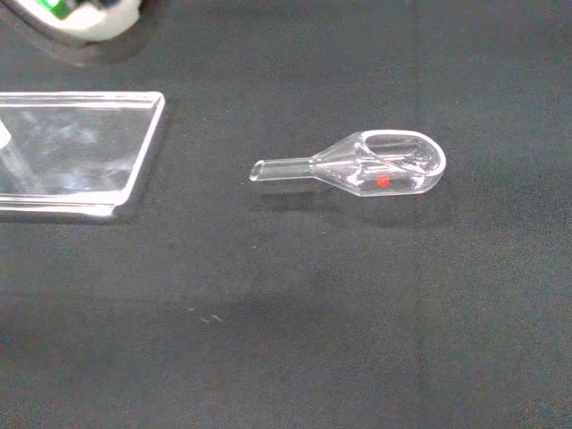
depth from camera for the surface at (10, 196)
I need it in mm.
333 mm, roughly.
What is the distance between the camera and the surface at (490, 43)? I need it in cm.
About 38.5 cm.
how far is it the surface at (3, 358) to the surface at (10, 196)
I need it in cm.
About 10.8 cm apart.
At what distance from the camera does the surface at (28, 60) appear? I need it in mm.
About 425 mm.
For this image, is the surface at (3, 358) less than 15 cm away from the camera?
no
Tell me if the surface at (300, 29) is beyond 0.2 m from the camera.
yes
